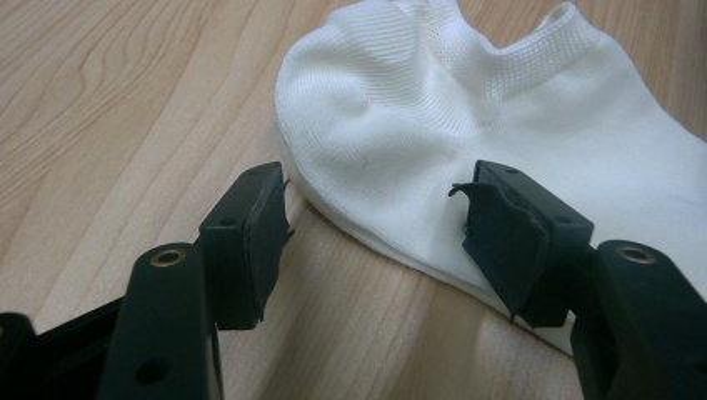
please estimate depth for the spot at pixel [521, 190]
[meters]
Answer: 0.079 meters
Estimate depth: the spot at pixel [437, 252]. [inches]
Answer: 3.7 inches
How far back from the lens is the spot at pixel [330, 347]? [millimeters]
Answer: 91 millimeters
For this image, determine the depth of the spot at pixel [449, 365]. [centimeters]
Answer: 9.0 centimeters
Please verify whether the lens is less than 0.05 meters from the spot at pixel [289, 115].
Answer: No
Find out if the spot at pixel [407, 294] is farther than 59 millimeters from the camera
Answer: Yes
